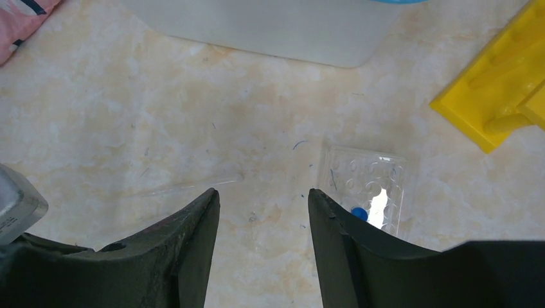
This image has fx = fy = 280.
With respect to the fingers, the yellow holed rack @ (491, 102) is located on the right.
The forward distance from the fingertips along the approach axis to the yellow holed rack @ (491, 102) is 14.1 centimeters.
